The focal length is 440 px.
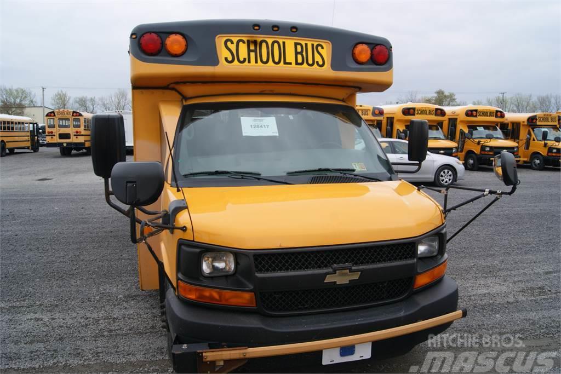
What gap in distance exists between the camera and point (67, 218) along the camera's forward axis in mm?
9375

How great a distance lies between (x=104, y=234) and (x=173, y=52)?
5.07 metres

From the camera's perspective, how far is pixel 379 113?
73.0ft

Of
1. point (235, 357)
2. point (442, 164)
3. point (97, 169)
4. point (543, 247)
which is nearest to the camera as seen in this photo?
point (235, 357)

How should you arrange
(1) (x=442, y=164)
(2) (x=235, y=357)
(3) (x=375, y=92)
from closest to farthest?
1. (2) (x=235, y=357)
2. (3) (x=375, y=92)
3. (1) (x=442, y=164)

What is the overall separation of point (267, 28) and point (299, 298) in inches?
97.2

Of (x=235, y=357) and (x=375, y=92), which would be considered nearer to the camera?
(x=235, y=357)

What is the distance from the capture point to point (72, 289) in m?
5.30

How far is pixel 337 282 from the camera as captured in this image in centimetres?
275

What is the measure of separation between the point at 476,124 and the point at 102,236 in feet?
62.1

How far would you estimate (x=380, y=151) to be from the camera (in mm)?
4098

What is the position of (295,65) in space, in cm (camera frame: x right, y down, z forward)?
(13, -111, 405)

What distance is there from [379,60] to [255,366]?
3.11 m

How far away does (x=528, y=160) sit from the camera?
21.5 m

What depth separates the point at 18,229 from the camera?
8.37 metres

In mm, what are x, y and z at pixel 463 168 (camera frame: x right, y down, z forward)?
(6233, -635, 15125)

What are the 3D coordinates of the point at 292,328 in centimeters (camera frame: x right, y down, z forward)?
(7, 84, 262)

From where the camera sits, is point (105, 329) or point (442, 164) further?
point (442, 164)

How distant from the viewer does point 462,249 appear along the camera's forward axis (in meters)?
7.05

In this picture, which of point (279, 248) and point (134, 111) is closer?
point (279, 248)

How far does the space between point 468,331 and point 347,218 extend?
7.72 feet

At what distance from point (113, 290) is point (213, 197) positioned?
2.95 meters

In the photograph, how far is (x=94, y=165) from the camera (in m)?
3.36
